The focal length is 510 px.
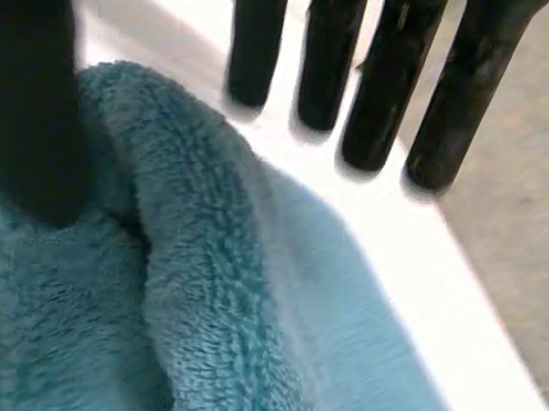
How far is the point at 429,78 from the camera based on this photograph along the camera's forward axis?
0.79 m

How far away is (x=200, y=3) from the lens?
1.683 ft

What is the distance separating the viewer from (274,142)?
466 millimetres

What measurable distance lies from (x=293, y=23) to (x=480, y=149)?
0.31 m

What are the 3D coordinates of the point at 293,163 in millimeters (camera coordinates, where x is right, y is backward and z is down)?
(17, -469, -39)

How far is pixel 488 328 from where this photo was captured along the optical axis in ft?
1.94

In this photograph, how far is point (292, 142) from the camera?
1.621ft

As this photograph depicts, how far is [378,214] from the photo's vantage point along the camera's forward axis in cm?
54.6

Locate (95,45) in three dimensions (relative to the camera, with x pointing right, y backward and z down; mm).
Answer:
(-128, -357, -114)

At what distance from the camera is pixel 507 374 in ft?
1.80

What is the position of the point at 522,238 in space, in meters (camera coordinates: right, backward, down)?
(0.314, -0.644, 0.042)

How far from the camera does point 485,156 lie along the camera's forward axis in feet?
2.31

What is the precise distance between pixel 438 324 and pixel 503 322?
0.618 ft

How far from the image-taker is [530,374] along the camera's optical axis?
1.957 ft
